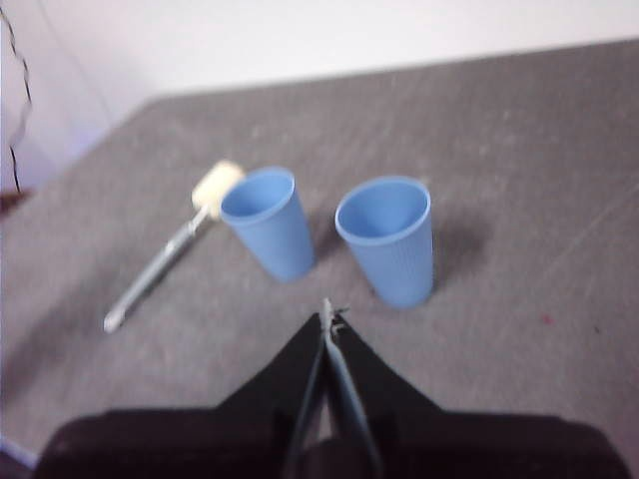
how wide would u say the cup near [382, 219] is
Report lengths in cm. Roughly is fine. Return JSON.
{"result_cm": 7}

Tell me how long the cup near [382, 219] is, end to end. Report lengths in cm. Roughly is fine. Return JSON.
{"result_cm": 12}

